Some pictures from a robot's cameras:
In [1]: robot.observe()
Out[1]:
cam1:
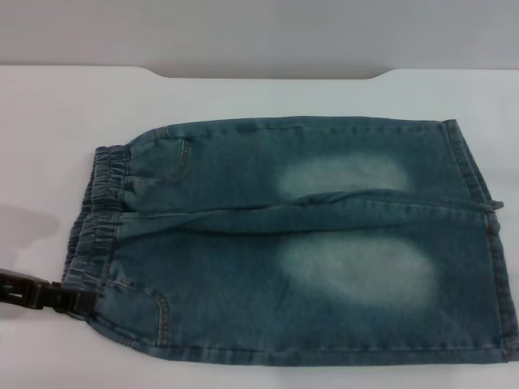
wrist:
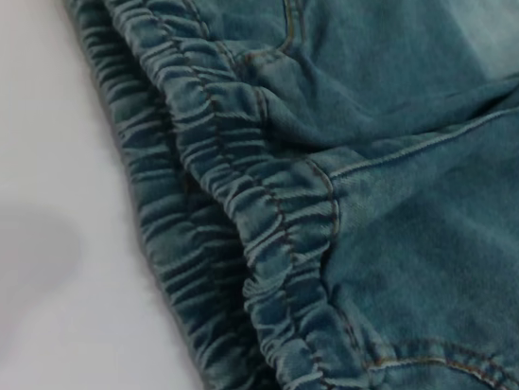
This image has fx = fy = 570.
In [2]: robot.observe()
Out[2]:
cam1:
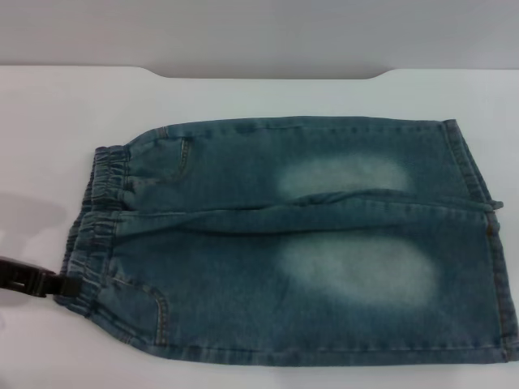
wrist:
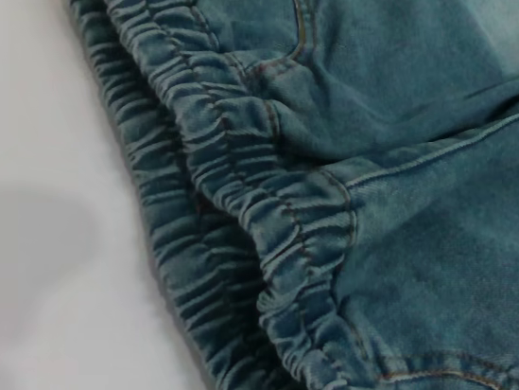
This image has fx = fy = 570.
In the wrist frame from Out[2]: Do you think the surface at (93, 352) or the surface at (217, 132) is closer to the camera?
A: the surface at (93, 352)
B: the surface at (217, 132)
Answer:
A
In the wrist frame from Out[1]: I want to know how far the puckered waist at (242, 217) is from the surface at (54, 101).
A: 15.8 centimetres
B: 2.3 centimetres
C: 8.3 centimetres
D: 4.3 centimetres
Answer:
C
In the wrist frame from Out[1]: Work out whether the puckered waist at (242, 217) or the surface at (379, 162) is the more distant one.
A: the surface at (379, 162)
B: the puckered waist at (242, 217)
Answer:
A
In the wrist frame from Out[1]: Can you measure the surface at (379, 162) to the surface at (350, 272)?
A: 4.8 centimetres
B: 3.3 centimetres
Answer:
A
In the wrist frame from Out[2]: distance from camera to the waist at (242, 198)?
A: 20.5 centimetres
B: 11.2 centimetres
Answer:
A
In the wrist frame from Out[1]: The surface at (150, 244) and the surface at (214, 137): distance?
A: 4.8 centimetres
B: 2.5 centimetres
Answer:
A
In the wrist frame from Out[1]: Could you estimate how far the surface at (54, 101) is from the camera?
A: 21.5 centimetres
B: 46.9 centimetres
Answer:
A
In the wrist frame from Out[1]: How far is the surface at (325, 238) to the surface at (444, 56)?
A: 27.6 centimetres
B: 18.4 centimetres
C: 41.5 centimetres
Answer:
B
